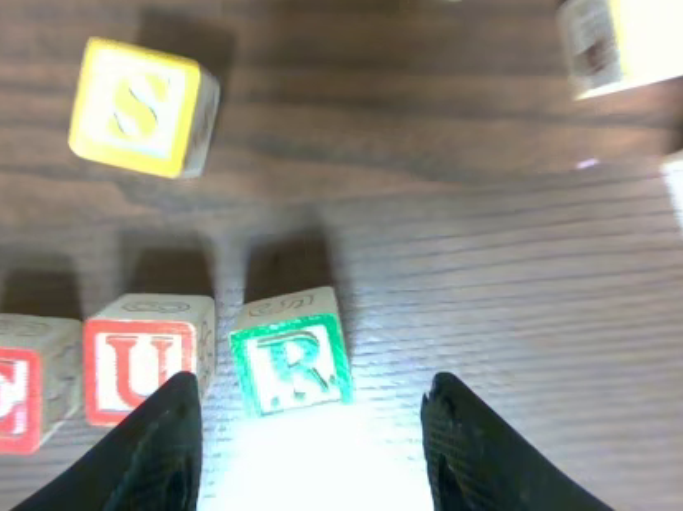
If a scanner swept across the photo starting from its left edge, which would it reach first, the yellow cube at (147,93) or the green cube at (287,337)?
the yellow cube
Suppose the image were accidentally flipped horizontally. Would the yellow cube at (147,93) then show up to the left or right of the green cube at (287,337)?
right
